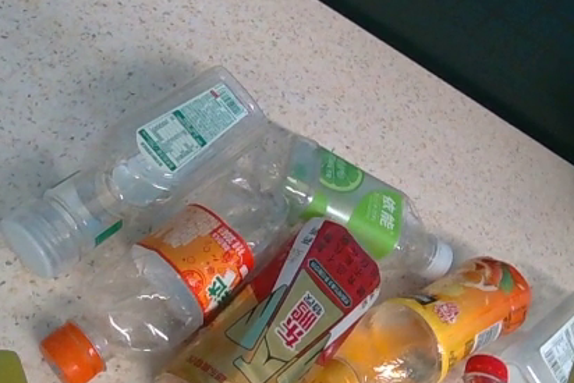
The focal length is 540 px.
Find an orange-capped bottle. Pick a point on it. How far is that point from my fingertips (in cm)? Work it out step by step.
Where the fingertips would meet: pixel (294, 382), depth ≈ 9.3 cm
Orange-capped bottle: pixel (406, 344), depth ≈ 34.1 cm
Forward = object depth - fingertip depth = 34.1 - 9.3 = 24.8 cm
Right of the fingertips ≈ 7.4 cm
Down from the fingertips ≈ 6.7 cm
Total distance = √(forward² + right² + down²) = √(24.8² + 7.4² + 6.7²) = 26.7 cm
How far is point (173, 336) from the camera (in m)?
0.277
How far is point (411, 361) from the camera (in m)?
0.334
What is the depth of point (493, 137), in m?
0.620
